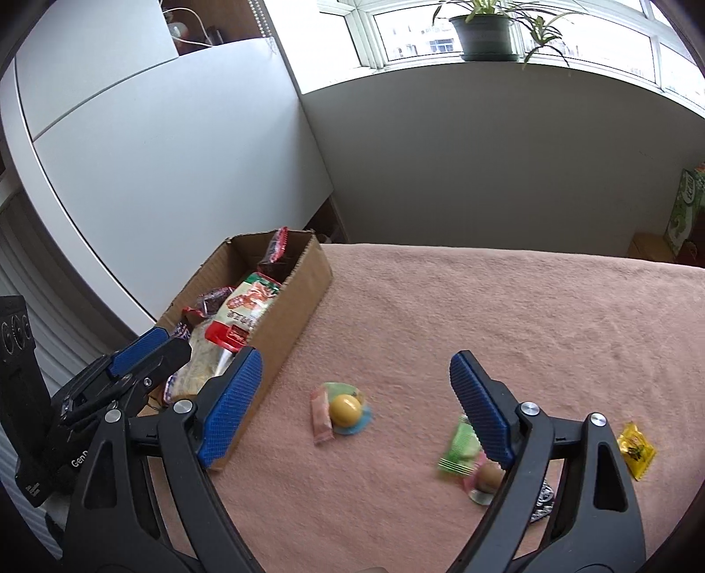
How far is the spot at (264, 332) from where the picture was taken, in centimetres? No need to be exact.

approx. 21 centimetres

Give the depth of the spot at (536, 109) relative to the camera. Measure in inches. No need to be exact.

approx. 16 inches

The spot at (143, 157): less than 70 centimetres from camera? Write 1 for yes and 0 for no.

1

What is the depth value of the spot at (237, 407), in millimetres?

approx. 84 millimetres

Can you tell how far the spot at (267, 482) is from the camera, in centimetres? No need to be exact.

approx. 17 centimetres

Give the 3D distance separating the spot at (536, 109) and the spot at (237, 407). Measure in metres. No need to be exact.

approx. 0.70 metres

